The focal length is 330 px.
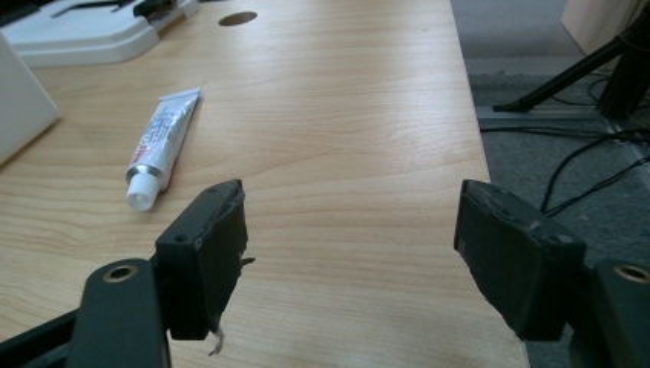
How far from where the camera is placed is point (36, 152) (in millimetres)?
248

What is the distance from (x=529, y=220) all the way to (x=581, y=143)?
54.52 inches

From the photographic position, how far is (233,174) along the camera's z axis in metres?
0.20

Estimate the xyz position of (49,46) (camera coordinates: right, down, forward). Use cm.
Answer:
(-30.6, -15.3, 36.9)

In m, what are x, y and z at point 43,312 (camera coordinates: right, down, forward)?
(-0.124, 0.057, 0.147)

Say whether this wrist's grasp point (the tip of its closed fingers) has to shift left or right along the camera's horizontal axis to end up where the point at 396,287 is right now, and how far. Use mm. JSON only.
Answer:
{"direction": "right", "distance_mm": 20}

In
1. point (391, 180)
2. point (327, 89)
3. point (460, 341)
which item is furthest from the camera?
point (327, 89)

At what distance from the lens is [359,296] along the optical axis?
0.13 meters

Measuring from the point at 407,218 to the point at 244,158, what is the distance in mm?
107

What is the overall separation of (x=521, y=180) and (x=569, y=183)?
0.435 feet

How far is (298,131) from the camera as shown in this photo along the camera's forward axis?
0.22m

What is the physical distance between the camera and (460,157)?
0.18 metres

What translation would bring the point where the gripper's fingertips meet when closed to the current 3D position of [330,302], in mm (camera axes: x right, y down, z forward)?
(-6, 40, 19)

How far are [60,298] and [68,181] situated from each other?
9.6cm

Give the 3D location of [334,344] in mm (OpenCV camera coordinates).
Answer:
(4, 58, 119)

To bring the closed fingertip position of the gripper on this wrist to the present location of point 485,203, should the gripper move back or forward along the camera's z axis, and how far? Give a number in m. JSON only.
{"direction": "back", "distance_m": 0.029}

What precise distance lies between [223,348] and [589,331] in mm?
112

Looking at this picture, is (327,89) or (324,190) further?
(327,89)

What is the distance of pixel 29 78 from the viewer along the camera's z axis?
24.6cm

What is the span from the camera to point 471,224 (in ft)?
0.29

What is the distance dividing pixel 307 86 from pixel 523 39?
69.55 inches

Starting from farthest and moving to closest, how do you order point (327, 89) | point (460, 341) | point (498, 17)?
point (498, 17) → point (327, 89) → point (460, 341)

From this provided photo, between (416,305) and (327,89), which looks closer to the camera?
(416,305)

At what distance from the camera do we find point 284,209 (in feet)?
0.56

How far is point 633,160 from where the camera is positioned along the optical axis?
1.06 m

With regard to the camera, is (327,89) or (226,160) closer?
(226,160)

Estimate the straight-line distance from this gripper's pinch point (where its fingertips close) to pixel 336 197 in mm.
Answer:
60
